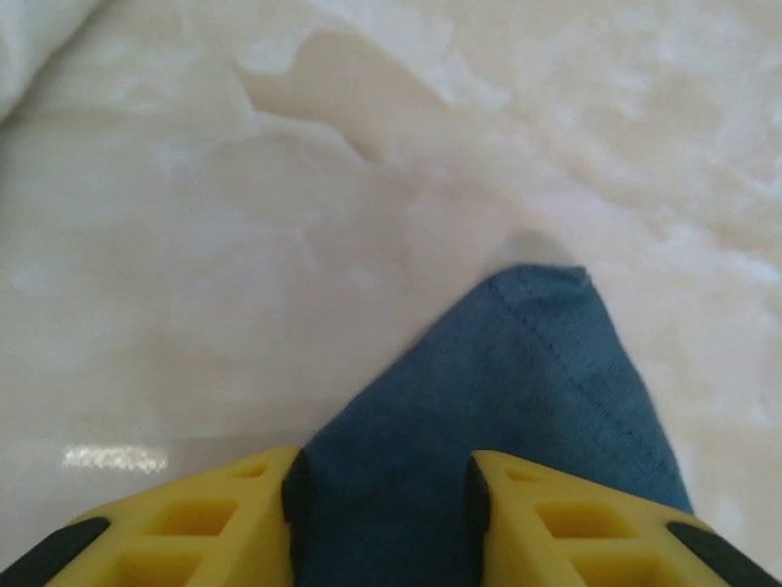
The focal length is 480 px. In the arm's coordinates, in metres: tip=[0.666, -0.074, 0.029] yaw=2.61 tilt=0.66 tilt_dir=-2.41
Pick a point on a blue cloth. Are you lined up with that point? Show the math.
Blue cloth: pixel (526, 373)
Going straight down, the gripper lands at: (382, 469)
Error right in the picture: about 0.031 m
Error up in the picture: about 0.020 m
Picture right, in the arm's axes = (cos(yaw), sin(yaw)) = (cos(2.61), sin(2.61)) = (-0.862, 0.507)
Picture up, in the arm's axes = (-sin(yaw), cos(yaw)) = (-0.507, -0.862)
Move = error right * picture right + error up * picture up = 0.031 * (-0.862, 0.507) + 0.020 * (-0.507, -0.862) = (-0.037, -0.002) m
New position = tip + move = (0.666, -0.074) + (-0.037, -0.002) = (0.629, -0.076) m
Length of the move = sqrt((-0.037)^2 + (-0.002)^2) = 0.037 m
Lined up (within 0.02 m)? 0.037 >= 0.02, so no
